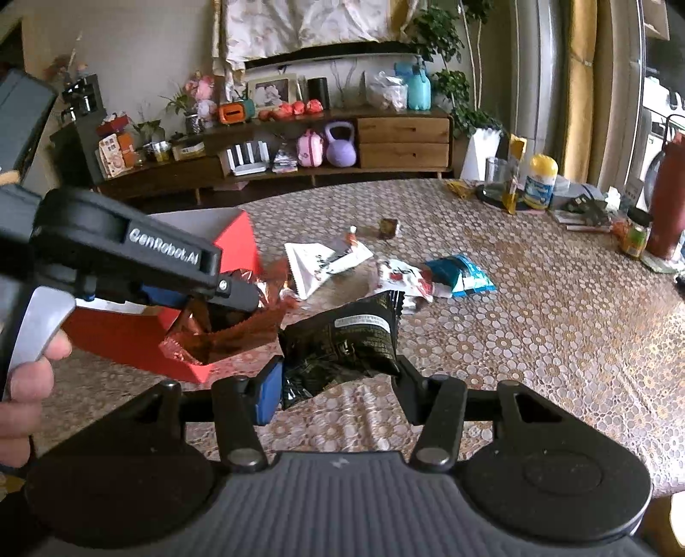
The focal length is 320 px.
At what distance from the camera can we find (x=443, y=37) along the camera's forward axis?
48.35 inches

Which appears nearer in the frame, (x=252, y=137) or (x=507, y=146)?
(x=507, y=146)

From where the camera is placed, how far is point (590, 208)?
506 mm

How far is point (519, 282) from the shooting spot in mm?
401

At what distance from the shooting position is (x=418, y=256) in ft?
1.544

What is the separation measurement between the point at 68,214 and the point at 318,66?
80.61 inches

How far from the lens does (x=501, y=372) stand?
297mm

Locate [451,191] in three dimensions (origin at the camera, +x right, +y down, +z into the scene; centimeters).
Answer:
(24.3, -20.4, 64.4)

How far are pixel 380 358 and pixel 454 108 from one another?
5.949ft

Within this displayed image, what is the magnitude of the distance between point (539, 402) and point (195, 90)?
2285 millimetres

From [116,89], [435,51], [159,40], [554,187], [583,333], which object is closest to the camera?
[583,333]

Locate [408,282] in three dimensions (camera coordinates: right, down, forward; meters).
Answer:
(0.083, -0.004, 0.375)

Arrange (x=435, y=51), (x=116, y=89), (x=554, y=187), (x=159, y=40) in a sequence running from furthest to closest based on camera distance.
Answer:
1. (x=116, y=89)
2. (x=159, y=40)
3. (x=435, y=51)
4. (x=554, y=187)

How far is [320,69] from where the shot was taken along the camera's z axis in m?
1.647

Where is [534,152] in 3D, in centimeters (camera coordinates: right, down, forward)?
(107.4, -73.4, 140.9)

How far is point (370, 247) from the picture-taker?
49.9 cm

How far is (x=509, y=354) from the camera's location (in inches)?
12.31

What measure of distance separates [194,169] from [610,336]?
6.934 ft

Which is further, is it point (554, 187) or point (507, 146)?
point (507, 146)

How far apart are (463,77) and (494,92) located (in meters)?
0.212

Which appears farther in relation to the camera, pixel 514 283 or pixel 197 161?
pixel 197 161

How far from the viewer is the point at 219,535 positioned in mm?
35

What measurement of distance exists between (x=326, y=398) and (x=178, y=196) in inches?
89.18
